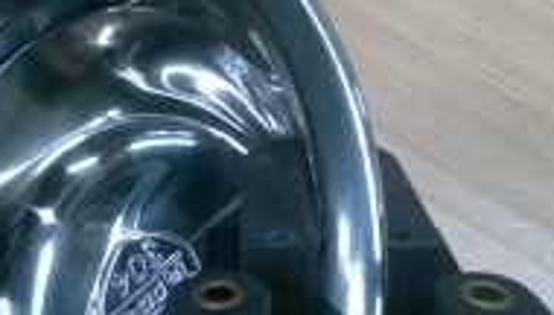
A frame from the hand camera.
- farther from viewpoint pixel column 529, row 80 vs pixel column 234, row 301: pixel column 529, row 80
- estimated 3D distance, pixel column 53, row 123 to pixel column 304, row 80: 0.096 m
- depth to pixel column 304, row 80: 0.083 m
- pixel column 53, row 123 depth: 0.158 m
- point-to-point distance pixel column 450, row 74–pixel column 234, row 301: 0.155 m
